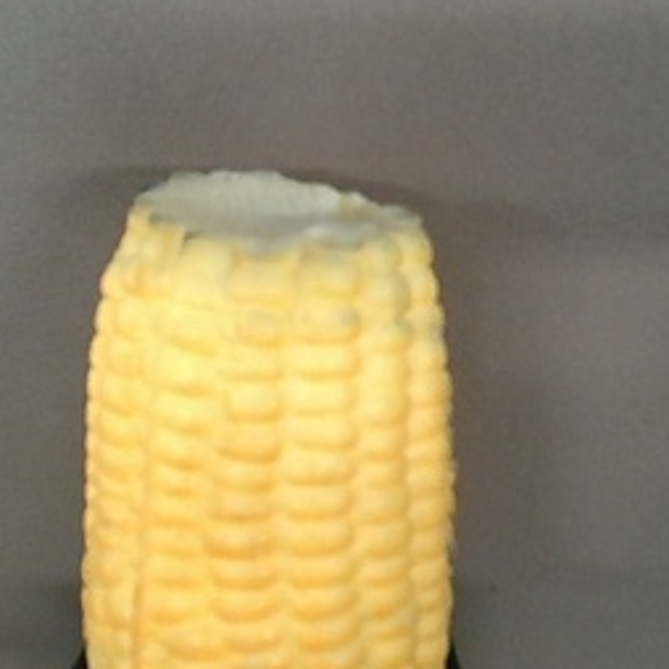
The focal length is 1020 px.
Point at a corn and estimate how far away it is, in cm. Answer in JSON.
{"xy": [267, 528], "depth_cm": 11.5}
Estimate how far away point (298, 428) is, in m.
0.114
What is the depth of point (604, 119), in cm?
12.9
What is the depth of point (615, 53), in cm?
12.6
